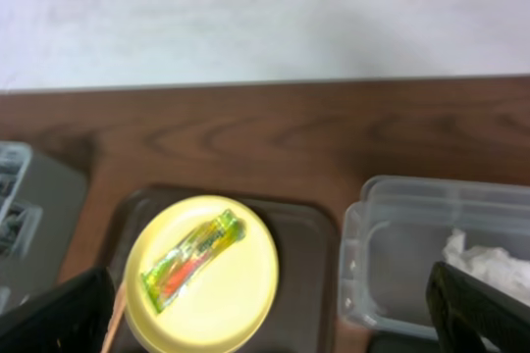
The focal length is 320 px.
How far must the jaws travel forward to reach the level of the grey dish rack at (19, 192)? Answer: Approximately 9.9 inches.
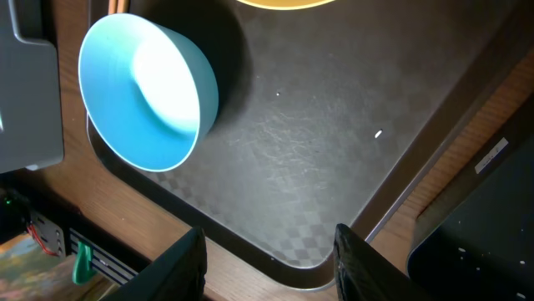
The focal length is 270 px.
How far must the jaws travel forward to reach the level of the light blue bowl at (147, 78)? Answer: Approximately 7.3 inches.
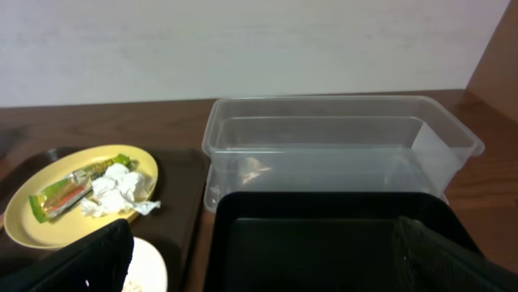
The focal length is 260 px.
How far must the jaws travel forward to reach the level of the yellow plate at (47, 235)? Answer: Approximately 6.6 inches.
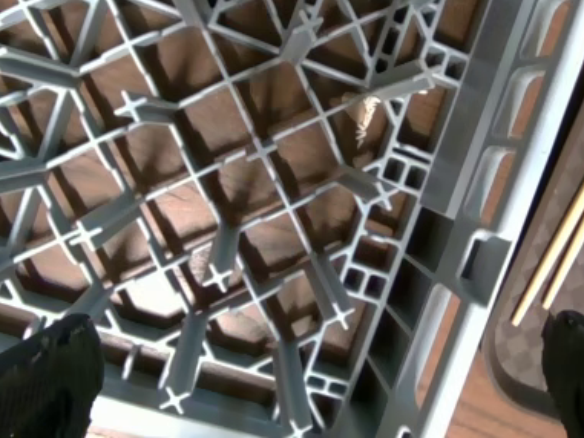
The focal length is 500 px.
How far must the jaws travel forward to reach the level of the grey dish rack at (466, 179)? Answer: Approximately 6.0 inches.
